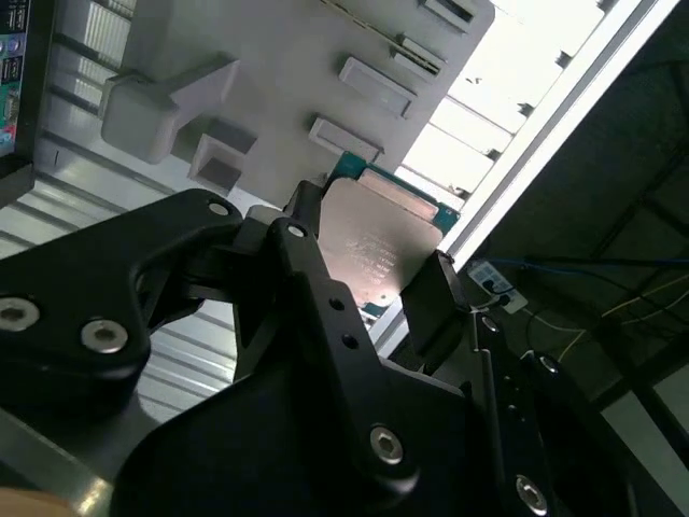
The vector from the surface at (166, 383) to the surface at (359, 282) has a length of 0.426 m.
From where the picture was taken, the surface at (359, 282) is about 0.153 m away.
In this image, the depth of the surface at (229, 350) is roughly 0.462 m.
Seen from the camera, of the surface at (647, 203) and the surface at (596, 380) the further one is the surface at (596, 380).
